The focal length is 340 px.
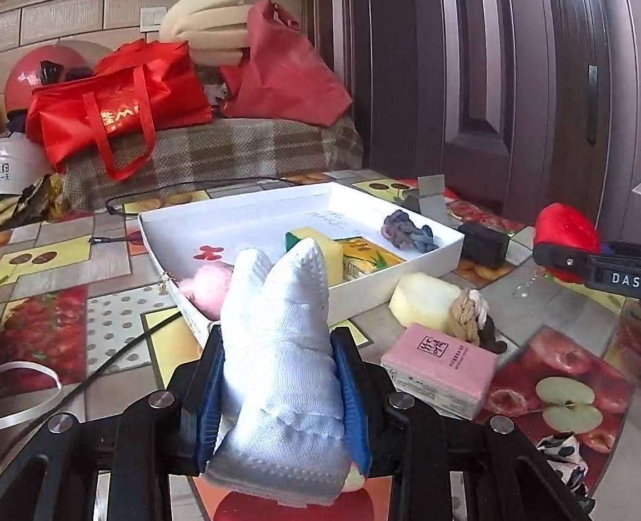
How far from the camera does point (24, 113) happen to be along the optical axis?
0.501 metres

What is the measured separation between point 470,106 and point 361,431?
0.916m

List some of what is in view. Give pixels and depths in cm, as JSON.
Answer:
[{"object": "white sock", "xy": [284, 359], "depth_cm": 8.8}]

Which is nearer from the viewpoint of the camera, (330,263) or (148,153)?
(330,263)

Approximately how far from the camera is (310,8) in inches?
34.69

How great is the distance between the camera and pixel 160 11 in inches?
29.25

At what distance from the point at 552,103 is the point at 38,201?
1158 mm

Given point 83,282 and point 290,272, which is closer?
point 290,272

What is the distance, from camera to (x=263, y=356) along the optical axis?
3.48 inches

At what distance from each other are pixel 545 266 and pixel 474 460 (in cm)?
21.2

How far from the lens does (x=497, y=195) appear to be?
776mm

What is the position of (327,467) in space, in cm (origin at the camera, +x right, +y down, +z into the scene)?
(0.3, 5.2, 7.4)

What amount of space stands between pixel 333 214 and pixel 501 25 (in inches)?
26.37

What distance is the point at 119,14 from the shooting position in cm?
68.1

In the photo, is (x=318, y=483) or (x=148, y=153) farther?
(x=148, y=153)

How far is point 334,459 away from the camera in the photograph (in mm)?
76

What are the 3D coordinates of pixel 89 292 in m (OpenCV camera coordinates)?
(-0.232, 0.034, 0.289)

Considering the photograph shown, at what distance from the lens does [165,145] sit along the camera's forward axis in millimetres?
643
